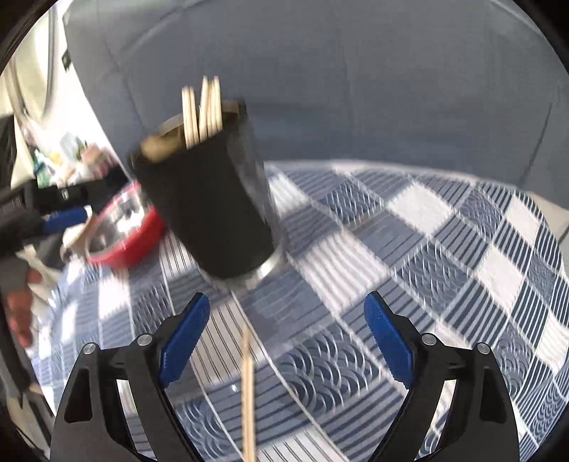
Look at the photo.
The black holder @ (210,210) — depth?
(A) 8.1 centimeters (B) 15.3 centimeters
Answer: B
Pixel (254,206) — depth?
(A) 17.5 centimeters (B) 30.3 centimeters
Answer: A
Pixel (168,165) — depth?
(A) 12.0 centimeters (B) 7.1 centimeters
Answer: A
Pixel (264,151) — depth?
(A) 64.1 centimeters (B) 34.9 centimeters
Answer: B
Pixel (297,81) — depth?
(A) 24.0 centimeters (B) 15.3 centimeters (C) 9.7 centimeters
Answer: A
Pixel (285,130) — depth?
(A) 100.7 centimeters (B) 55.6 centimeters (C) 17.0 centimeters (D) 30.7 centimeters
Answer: D
